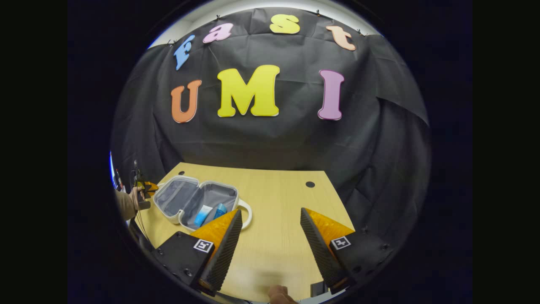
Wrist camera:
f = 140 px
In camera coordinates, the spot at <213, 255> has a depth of 7 centimeters.
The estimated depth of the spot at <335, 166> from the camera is 83 centimeters.
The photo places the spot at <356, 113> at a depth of 65 centimeters.
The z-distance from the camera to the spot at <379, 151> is 74 centimeters.
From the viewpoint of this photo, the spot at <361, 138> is 72 centimeters away.
